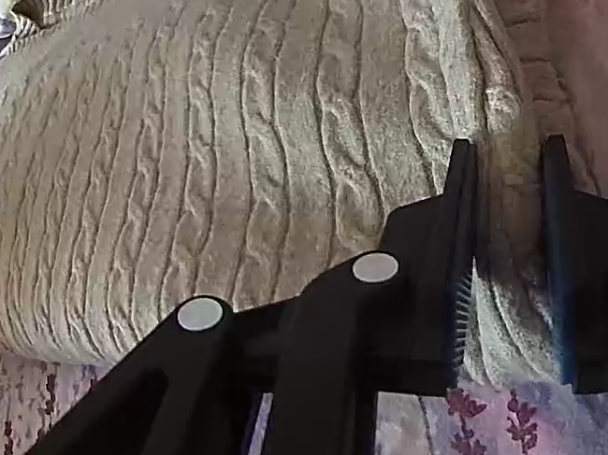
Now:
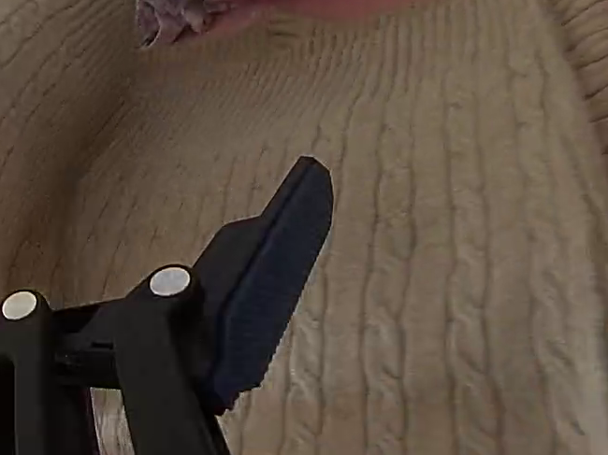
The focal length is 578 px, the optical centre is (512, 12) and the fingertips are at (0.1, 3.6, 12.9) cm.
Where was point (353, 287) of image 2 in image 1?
[231, 102]
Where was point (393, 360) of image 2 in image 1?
[276, 168]
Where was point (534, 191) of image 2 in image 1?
out of view
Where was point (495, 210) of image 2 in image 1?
[369, 8]
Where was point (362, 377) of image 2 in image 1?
[248, 191]
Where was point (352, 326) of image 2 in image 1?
[238, 142]
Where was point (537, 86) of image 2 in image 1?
out of view
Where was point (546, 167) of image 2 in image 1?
out of view
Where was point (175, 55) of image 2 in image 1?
out of view
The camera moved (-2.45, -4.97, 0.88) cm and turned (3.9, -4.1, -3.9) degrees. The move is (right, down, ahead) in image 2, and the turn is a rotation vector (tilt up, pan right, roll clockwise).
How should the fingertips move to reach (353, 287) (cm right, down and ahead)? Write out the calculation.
Match in image 1: (231, 102)
Lens distortion: too large to triangulate
Depth by eye ≈ 16.2 cm
Right of the camera ≈ -5.0 cm
Down from the camera ≈ 8.7 cm
Offset = (right, down, depth) - fingertips = (-5.0, 8.7, 16.2) - (0.1, 3.6, 12.9) = (-5.1, 5.1, 3.3) cm
Between the fingers? no
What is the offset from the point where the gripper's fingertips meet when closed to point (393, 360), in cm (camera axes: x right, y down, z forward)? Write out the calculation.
Match in image 1: (276, 168)
Lens distortion: too large to triangulate
Depth by eye ≈ 13.9 cm
Right of the camera ≈ -3.4 cm
Down from the camera ≈ 9.8 cm
Offset = (right, down, depth) - fingertips = (-3.4, 9.8, 13.9) - (0.1, 3.6, 12.9) = (-3.5, 6.2, 1.0) cm
Between the fingers? no
